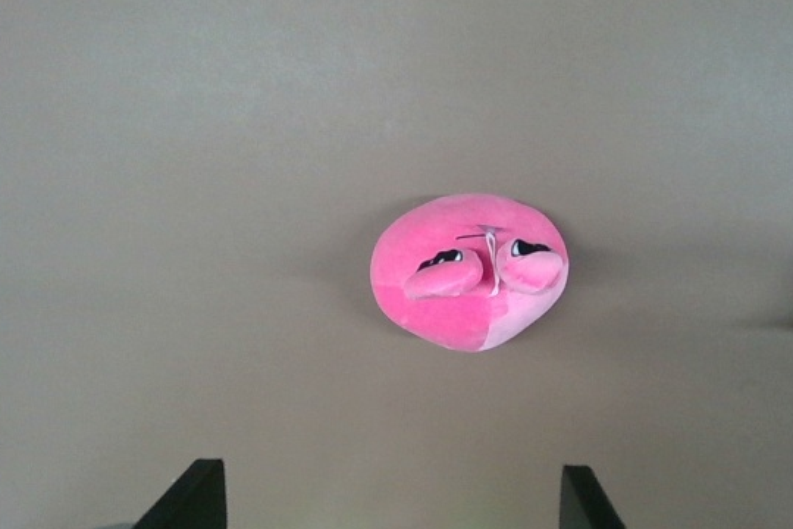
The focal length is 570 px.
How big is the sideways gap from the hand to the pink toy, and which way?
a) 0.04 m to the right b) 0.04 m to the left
a)
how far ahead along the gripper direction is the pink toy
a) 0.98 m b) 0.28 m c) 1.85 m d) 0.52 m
b)
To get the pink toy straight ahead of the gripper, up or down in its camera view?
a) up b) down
a)
